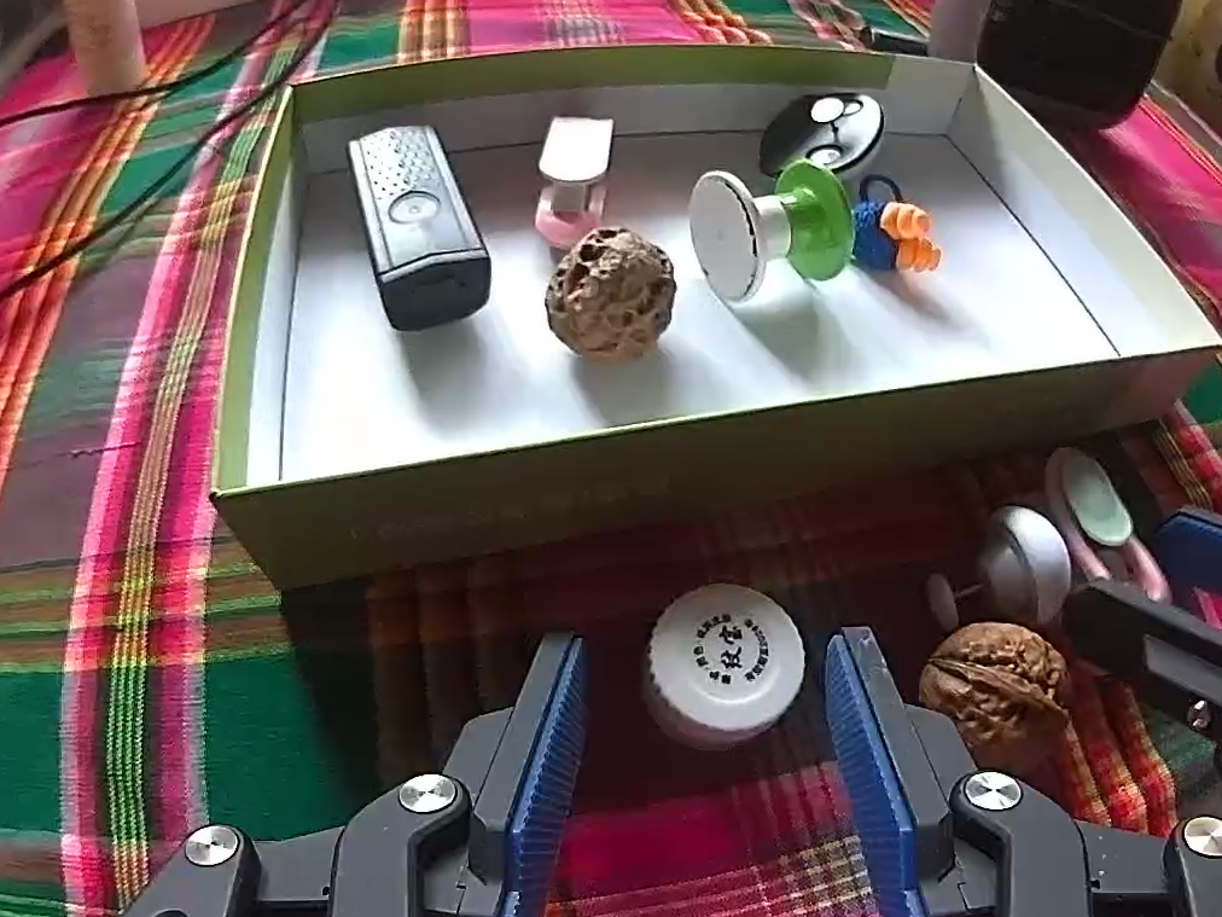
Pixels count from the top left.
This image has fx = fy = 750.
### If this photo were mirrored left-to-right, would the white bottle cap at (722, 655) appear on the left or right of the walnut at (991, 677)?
right

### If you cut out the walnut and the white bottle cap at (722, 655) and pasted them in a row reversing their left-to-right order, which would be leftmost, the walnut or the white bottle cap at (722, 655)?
the walnut

